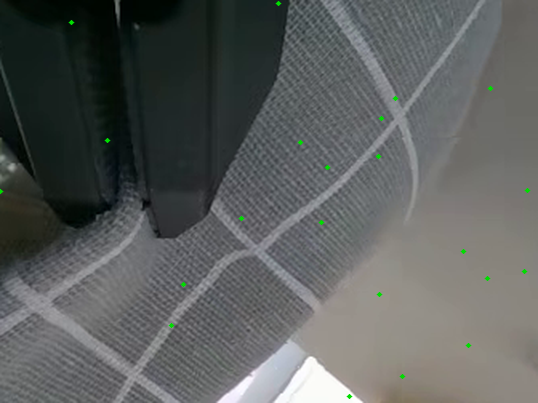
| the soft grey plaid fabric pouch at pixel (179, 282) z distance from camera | 12 cm |
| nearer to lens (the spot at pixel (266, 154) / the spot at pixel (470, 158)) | The spot at pixel (266, 154) |
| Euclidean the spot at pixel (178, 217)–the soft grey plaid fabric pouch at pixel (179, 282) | 3 cm |
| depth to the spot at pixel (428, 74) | 12 cm |
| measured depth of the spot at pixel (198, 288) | 12 cm |
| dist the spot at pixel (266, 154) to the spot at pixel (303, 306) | 4 cm |
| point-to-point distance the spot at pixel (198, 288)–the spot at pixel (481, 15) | 7 cm |
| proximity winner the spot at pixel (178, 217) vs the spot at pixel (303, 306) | The spot at pixel (178, 217) |
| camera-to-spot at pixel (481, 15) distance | 13 cm |
